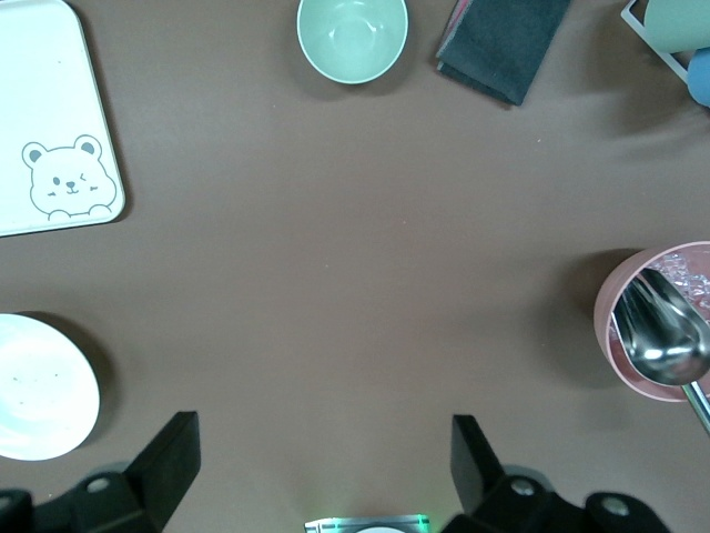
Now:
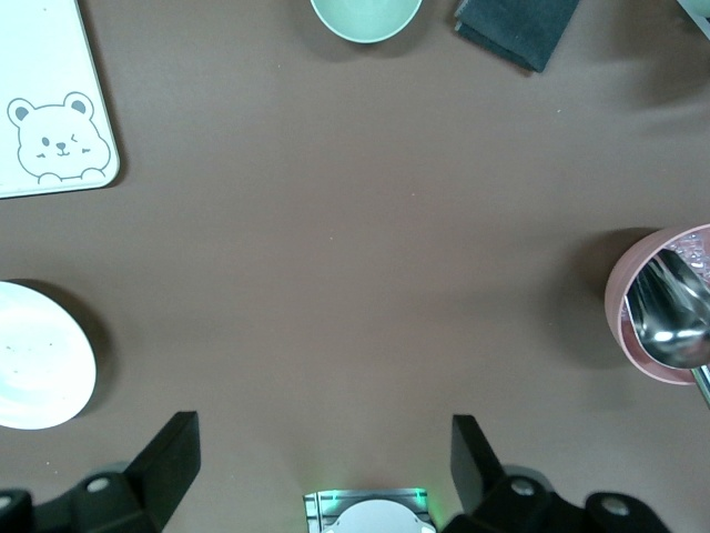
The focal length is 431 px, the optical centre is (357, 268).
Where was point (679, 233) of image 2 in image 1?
[659, 253]
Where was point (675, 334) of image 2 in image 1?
[664, 352]
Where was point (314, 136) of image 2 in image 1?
[308, 169]
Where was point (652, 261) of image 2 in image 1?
[637, 281]
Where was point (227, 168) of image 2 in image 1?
[227, 201]
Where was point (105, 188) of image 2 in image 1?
[111, 223]
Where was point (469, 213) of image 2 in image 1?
[459, 239]
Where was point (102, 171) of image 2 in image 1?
[109, 207]
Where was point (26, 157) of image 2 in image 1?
[37, 195]
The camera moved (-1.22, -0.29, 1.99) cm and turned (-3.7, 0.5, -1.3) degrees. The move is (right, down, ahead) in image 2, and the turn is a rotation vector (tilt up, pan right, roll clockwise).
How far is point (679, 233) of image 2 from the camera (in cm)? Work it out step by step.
Match in image 1: (659, 253)
Lens distortion: small
With the camera's turn undone = (659, 253) rotated by (3.7, -0.5, 1.3) degrees = (655, 232)
Shift in x = 655 - 679 = -24 px
Pixels from centre = 655 - 357 = 298 px
Depth = (focal length * move right - pixels from centre * move ahead) / shift = (431 * (-1.22) - 298 * 1.99) / (-24) = (-525.82 - 593.02) / (-24) = -1118.84 / (-24) = 46.6 cm
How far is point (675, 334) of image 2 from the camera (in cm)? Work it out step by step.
Match in image 1: (664, 352)
Lens distortion: small
With the camera's turn undone = (664, 352) rotated by (3.7, -0.5, 1.3) degrees = (653, 330)
Shift in x = 653 - 675 = -22 px
Pixels from centre = 653 - 357 = 296 px
Depth = (focal length * move right - pixels from centre * move ahead) / shift = (431 * (-1.22) - 296 * 1.99) / (-22) = (-525.82 - 589.04) / (-22) = -1114.86 / (-22) = 50.7 cm
